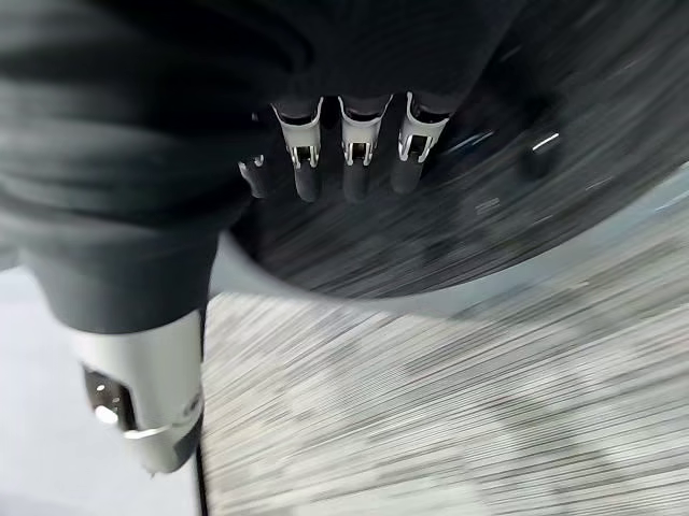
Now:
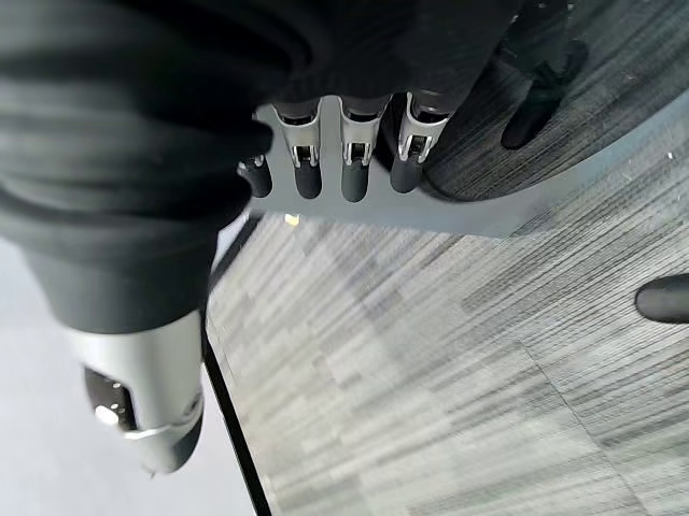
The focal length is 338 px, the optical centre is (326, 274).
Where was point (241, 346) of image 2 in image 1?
[219, 363]
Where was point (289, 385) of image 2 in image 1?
[251, 408]
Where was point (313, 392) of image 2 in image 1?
[270, 420]
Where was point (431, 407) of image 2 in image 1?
[363, 457]
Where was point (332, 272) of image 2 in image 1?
[306, 313]
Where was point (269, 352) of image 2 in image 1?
[242, 373]
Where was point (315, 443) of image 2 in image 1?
[263, 469]
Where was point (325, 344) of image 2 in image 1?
[289, 377]
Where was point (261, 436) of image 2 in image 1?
[218, 451]
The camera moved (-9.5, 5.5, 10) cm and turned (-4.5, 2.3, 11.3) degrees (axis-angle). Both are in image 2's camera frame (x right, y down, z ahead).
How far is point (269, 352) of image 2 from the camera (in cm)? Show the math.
Match in image 1: (242, 373)
Lens distortion: small
Corrected for the turn = (242, 373) rotated by (4.5, -2.3, -11.3) degrees = (248, 361)
Parallax in x = 248 − 269 = -21 px
Pixels from centre = 248 − 326 = -78 px
Depth = (focal length × move right − pixels from centre × move ahead) ÷ parallax = (338 × (-9.5) − (-78) × 10) ÷ (-21) = (-3211 − (-780)) ÷ (-21) = -2431 ÷ (-21) = 115.8 cm
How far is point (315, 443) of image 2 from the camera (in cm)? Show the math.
Match in image 1: (263, 469)
Lens distortion: small
Corrected for the turn = (263, 469) rotated by (4.5, -2.3, -11.3) degrees = (287, 446)
Parallax in x = 287 − 315 = -28 px
Pixels from centre = 287 − 326 = -39 px
Depth = (focal length × move right − pixels from centre × move ahead) ÷ parallax = (338 × (-9.5) − (-39) × 10) ÷ (-28) = (-3211 − (-390)) ÷ (-28) = -2821 ÷ (-28) = 100.8 cm
